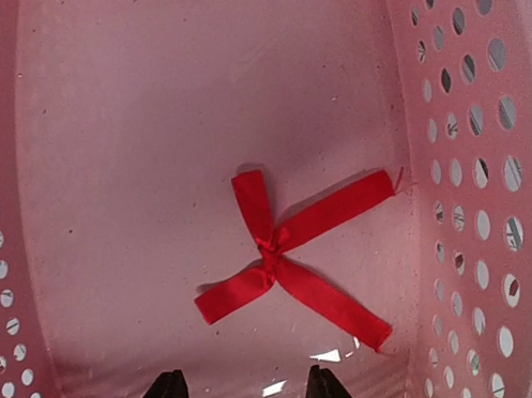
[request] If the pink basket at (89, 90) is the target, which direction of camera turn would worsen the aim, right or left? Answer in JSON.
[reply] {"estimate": "right"}
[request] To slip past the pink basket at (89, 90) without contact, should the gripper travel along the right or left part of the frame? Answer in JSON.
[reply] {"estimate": "right"}
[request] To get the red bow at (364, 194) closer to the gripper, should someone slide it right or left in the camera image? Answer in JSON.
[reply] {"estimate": "left"}
